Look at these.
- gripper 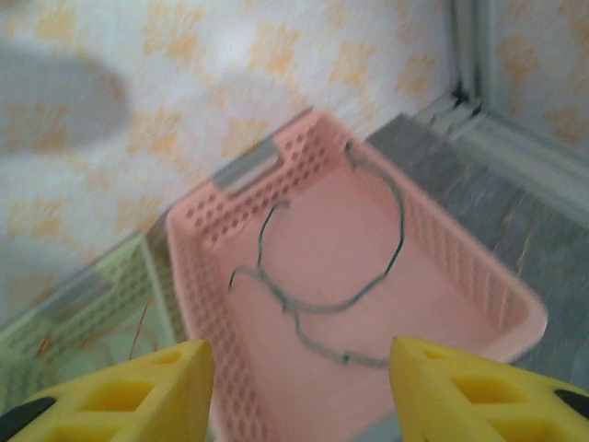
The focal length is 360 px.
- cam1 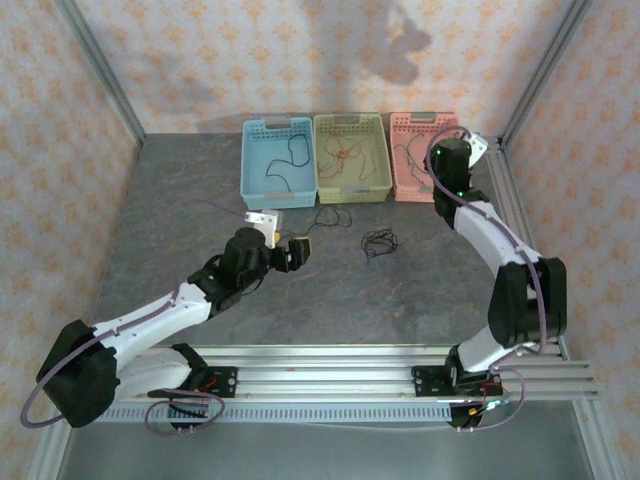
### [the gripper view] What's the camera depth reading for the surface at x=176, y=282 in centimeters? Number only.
32.2

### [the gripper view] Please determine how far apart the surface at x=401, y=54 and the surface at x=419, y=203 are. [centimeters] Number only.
22.8

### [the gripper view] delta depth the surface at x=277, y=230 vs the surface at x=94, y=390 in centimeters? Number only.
35.1

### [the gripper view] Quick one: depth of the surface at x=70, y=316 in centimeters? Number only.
40.2

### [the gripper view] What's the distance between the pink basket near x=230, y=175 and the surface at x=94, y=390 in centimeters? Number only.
33.9

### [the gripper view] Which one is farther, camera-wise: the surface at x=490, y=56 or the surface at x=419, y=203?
surface at x=490, y=56

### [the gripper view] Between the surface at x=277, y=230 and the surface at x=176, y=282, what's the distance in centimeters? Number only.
13.6

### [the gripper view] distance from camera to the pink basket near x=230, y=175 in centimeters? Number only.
39.6

